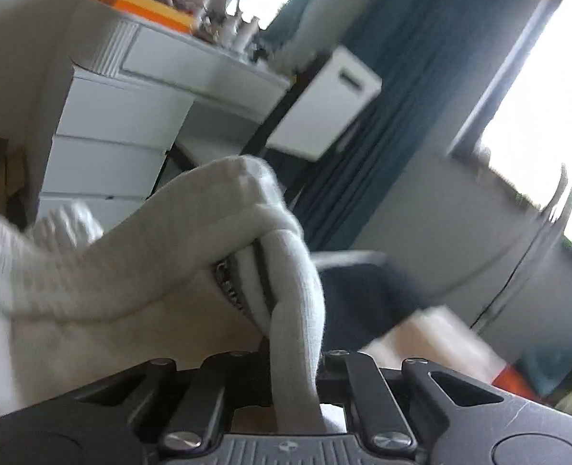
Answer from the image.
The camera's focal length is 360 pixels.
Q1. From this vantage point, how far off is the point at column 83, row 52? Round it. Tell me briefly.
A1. Somewhere near 0.8 m.

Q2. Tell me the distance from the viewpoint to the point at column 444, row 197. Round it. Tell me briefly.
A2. Its depth is about 1.5 m.

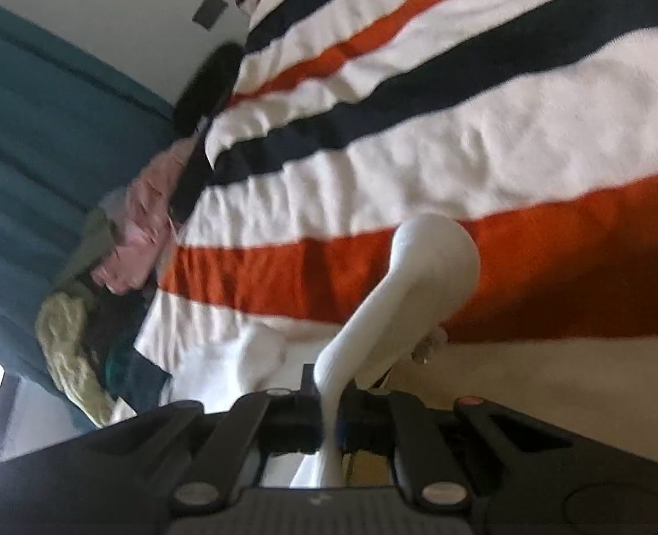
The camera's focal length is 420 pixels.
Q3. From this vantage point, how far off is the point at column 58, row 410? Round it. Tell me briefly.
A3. Somewhere near 1.4 m.

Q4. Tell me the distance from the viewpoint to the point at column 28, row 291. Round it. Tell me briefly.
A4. Its depth is about 1.4 m.

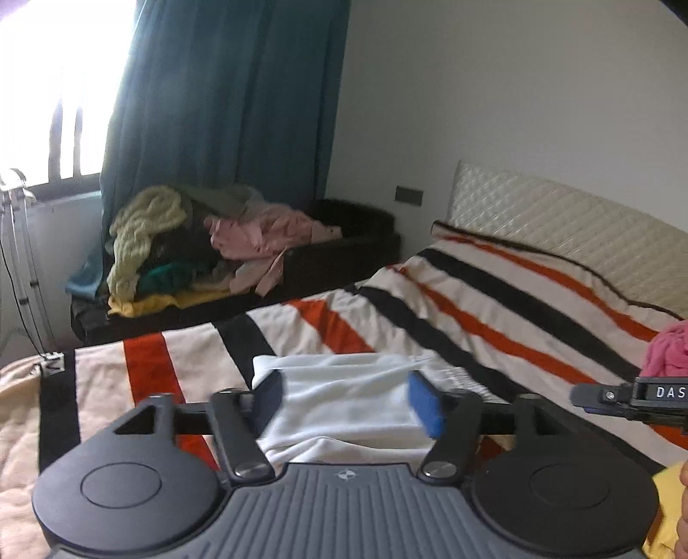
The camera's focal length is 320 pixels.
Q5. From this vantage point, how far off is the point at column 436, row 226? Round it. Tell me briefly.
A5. Somewhere near 1.3 m.

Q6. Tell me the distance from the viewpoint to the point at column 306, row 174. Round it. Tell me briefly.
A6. Its depth is about 2.0 m.

